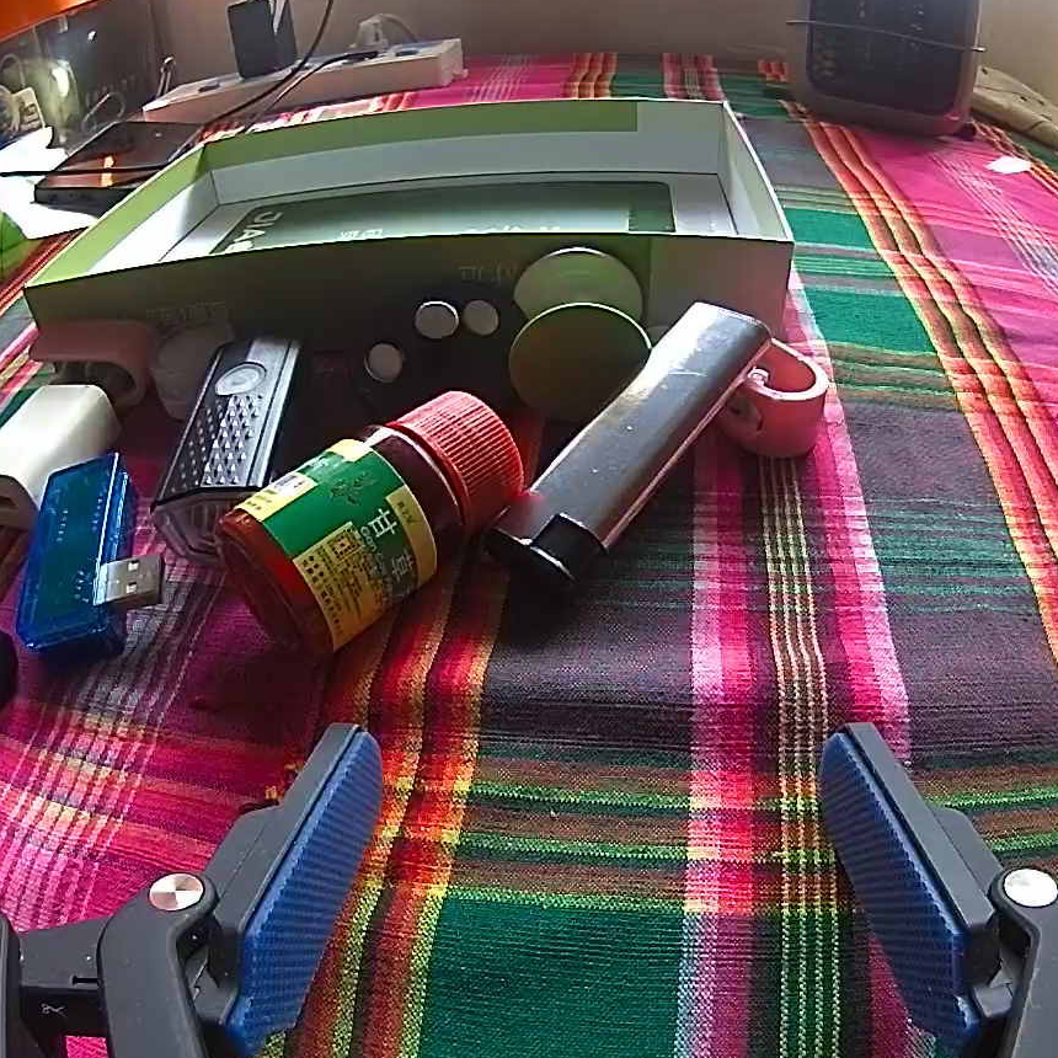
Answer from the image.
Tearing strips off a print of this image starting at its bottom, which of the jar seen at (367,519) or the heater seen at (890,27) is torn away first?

The jar

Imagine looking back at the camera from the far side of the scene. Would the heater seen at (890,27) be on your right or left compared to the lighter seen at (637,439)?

Left

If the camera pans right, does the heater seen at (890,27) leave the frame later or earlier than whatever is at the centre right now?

Later

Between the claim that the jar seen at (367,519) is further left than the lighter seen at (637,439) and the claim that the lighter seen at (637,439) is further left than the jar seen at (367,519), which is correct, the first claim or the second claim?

The first claim

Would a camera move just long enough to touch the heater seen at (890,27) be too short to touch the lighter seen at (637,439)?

No

